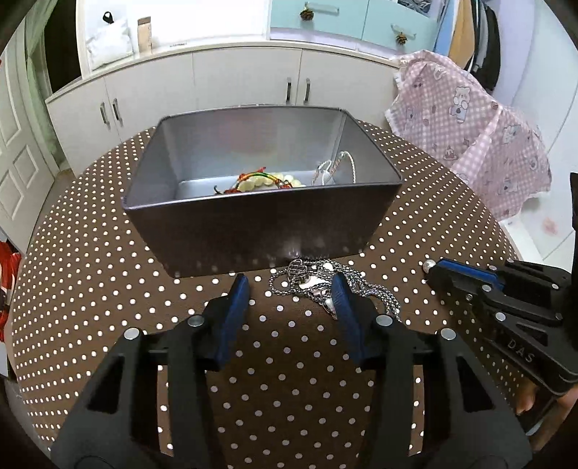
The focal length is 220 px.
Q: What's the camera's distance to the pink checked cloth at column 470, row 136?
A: 47 cm
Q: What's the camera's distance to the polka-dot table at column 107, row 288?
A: 12 cm
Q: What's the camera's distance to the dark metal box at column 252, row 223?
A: 10 cm
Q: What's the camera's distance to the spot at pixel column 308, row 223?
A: 11 cm
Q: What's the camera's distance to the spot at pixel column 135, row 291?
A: 12 cm
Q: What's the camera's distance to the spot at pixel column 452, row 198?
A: 21 cm
